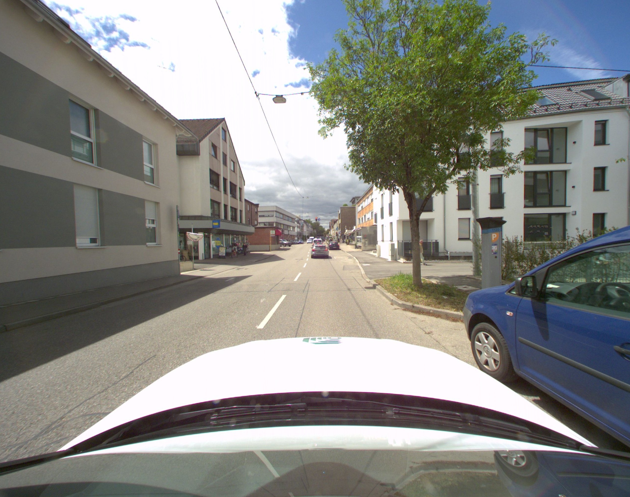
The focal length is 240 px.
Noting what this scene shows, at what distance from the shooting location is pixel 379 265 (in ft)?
54.5

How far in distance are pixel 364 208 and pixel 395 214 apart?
27122mm

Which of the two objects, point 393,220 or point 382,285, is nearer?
point 382,285

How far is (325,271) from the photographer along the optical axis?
13.8 meters

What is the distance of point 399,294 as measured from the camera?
6661 millimetres

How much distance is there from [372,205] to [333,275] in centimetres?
2903

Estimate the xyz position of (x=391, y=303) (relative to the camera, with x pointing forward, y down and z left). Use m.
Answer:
(6.02, 1.38, -1.94)

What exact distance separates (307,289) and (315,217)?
46521 millimetres

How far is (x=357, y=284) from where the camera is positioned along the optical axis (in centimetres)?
914

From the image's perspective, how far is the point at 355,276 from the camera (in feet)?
37.5

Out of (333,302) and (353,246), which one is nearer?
(333,302)

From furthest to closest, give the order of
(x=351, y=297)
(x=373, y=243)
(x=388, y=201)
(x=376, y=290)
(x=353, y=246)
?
(x=353, y=246) > (x=373, y=243) > (x=388, y=201) > (x=376, y=290) > (x=351, y=297)

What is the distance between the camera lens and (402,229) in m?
19.1

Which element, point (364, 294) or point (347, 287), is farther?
point (347, 287)

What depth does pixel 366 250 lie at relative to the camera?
33.8 meters

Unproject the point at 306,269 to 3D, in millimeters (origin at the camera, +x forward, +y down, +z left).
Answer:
(15107, 1285, 563)

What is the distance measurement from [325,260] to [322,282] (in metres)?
11.9

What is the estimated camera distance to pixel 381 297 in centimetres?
678

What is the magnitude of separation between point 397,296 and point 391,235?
15.1m

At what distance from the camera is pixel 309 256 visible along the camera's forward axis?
27.5 metres

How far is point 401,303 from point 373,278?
13.5 ft

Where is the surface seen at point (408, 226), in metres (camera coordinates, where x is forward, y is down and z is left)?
(19.03, -1.71, -7.46)

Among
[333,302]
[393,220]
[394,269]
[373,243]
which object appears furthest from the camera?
[373,243]
